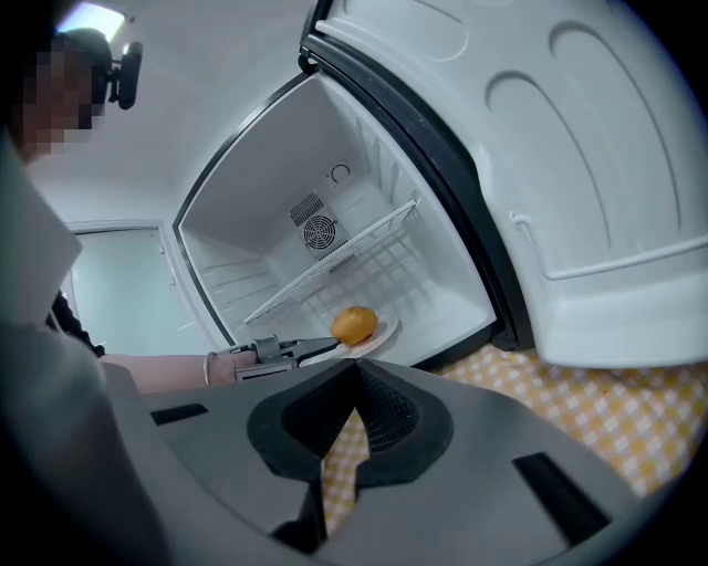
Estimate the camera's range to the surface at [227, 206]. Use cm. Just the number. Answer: 28
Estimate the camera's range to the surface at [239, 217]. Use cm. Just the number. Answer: 34
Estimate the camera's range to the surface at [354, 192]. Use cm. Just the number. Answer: 38
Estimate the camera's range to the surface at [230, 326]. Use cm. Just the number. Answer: 26
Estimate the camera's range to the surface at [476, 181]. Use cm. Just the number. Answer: 10
